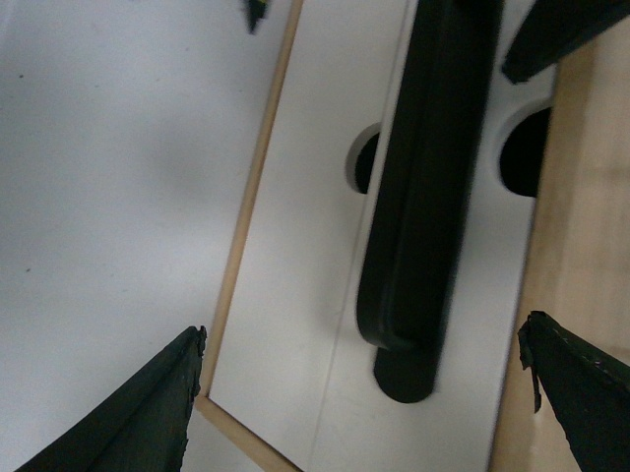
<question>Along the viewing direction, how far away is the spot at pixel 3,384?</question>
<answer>Looks like 19.9 cm.</answer>
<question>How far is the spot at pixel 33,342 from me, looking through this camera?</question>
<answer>It's 20.6 cm away.</answer>
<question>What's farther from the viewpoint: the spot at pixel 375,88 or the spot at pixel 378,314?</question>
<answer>Farther: the spot at pixel 375,88</answer>
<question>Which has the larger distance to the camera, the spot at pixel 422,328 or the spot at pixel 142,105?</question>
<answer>That would be the spot at pixel 142,105.</answer>
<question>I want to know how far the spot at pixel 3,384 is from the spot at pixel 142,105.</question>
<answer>Around 16.8 cm, point to point.</answer>
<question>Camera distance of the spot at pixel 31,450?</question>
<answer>It's 21.1 cm away.</answer>
